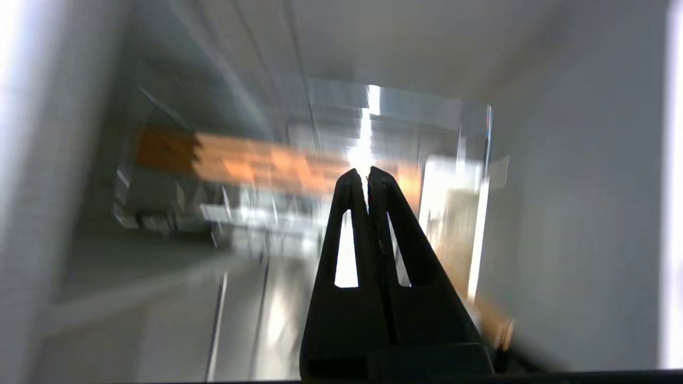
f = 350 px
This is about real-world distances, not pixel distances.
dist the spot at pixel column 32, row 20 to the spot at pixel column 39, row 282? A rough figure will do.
roughly 5 inches
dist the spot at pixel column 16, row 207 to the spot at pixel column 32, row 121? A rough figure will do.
roughly 2 inches
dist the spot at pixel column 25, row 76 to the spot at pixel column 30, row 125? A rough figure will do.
roughly 1 inch
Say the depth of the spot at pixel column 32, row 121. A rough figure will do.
Roughly 7 inches.
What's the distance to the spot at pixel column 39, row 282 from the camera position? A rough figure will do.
Roughly 7 inches.
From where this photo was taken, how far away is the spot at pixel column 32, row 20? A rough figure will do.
Approximately 7 inches.
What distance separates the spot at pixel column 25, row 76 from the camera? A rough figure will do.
Maybe 7 inches.
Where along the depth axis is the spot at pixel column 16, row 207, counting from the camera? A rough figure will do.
Estimated at 7 inches.
